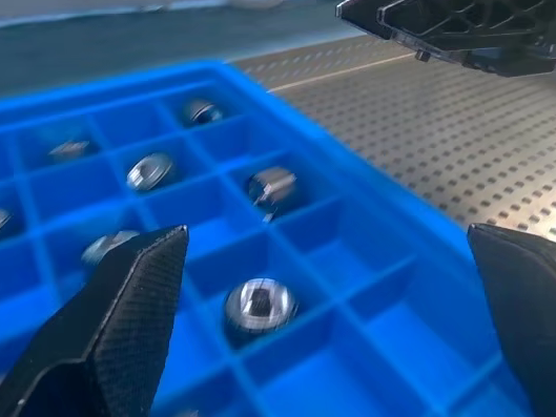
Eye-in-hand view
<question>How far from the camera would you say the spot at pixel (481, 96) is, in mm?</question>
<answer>About 439 mm.</answer>
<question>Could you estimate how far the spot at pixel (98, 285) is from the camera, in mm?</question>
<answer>Looks like 71 mm.</answer>
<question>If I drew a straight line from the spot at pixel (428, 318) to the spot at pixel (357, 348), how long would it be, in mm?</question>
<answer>Somewhere around 45 mm.</answer>
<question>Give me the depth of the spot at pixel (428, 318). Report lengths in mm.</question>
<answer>Around 196 mm.</answer>
